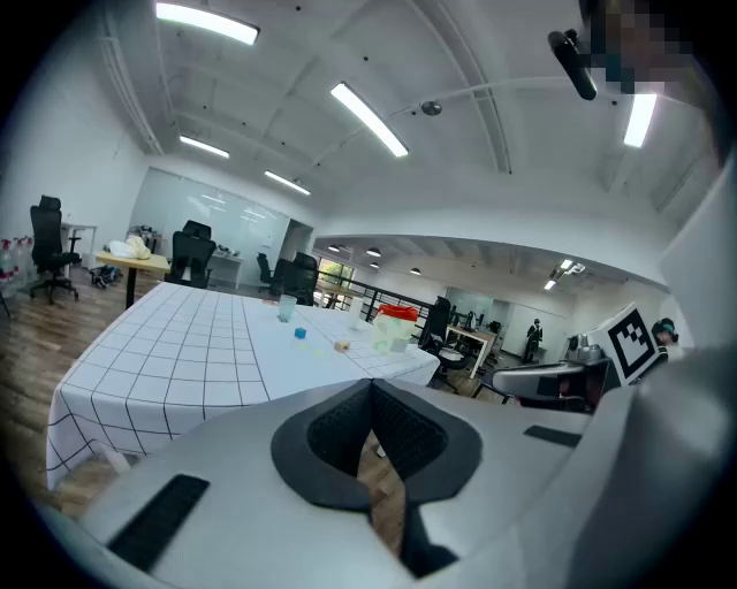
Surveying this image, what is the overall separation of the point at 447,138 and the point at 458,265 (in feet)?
12.397

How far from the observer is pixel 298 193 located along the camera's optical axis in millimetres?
4474

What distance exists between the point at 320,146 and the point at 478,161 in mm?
3172

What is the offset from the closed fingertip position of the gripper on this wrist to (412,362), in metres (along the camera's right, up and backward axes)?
(0.173, -0.243, -0.594)

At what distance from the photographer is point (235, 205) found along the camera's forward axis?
3465 millimetres

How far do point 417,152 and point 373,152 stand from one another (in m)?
0.906

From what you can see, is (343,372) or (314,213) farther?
(314,213)

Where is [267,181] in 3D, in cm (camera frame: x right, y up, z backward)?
(-276.6, 305.0, -380.7)

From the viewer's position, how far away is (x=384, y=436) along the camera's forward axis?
0.083 meters

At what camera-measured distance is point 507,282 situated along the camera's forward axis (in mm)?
4452

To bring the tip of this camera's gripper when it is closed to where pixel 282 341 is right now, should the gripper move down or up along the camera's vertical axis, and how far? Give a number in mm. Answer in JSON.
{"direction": "down", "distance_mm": 107}

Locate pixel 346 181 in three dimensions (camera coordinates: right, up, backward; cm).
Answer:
(-66.4, 308.7, -424.0)

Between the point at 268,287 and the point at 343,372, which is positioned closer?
the point at 343,372

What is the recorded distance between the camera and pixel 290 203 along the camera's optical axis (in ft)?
14.497

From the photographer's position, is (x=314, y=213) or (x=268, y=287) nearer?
(x=268, y=287)

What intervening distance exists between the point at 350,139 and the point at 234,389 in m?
3.851

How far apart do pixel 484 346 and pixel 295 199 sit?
5.844m

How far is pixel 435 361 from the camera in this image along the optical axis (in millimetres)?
847

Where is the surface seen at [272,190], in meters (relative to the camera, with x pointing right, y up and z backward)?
(-2.672, 2.834, -3.968)

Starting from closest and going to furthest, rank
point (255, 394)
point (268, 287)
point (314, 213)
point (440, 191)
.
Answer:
1. point (255, 394)
2. point (440, 191)
3. point (268, 287)
4. point (314, 213)

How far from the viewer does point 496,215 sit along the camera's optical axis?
6.820 feet

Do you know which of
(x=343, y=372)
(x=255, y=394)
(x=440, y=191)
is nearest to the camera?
(x=255, y=394)

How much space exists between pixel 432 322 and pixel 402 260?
11.677ft

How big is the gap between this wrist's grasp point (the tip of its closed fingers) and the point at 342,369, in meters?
0.430

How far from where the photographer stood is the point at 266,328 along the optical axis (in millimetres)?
594

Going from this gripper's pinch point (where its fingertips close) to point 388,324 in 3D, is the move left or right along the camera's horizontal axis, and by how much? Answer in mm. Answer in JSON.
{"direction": "right", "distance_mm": 69}

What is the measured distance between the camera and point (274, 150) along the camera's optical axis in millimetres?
3095
